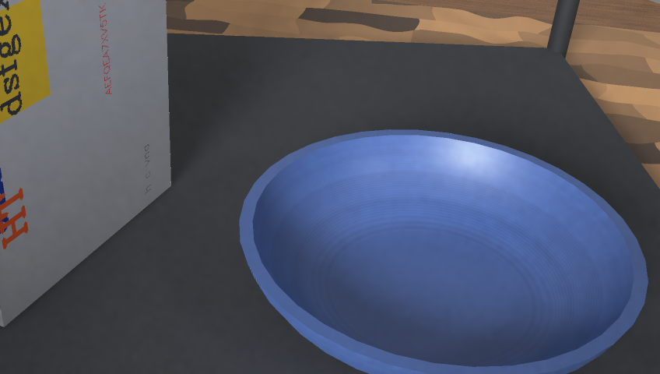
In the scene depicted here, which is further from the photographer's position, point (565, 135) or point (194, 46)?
point (194, 46)

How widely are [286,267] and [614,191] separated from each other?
0.371ft

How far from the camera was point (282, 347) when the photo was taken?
19.0 centimetres

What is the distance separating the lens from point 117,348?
186 mm

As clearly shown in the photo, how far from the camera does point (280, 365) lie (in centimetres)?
18.6

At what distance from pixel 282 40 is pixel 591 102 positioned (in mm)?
117

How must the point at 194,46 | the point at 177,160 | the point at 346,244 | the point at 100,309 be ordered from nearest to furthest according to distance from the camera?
the point at 100,309 → the point at 346,244 → the point at 177,160 → the point at 194,46

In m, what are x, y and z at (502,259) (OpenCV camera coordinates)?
(0.044, 0.018, 0.217)

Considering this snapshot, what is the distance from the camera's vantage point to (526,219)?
0.728 feet

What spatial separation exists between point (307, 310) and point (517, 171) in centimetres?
7.3

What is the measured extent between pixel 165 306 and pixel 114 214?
3.2cm

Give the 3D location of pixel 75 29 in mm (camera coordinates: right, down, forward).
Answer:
(-54, -33, 180)

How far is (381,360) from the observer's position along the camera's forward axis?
0.520 feet

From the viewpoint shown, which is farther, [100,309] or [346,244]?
[346,244]

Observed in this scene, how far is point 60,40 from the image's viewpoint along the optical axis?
0.580 ft

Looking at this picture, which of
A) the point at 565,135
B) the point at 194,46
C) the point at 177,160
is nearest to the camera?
the point at 177,160

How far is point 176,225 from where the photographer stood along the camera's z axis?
225mm

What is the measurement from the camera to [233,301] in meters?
0.202

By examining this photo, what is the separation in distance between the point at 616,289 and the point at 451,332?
3.8cm

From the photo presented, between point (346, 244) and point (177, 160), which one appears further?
point (177, 160)

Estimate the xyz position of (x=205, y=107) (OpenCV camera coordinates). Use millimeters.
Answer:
(-41, -26, 279)

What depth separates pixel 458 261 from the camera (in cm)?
21.5

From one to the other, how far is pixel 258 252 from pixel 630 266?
0.083m
